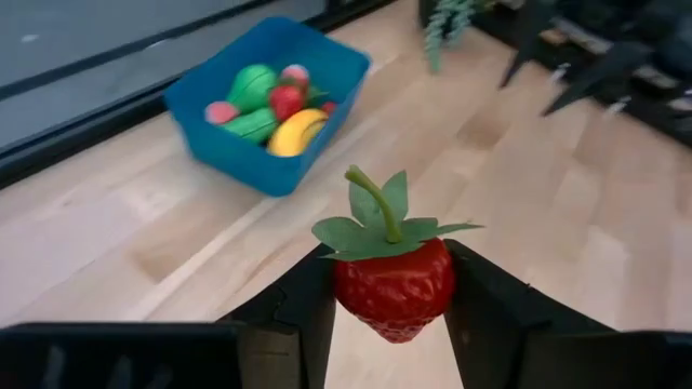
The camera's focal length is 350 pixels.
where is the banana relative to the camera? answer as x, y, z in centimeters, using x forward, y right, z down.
(33.0, -5.1, -6.0)
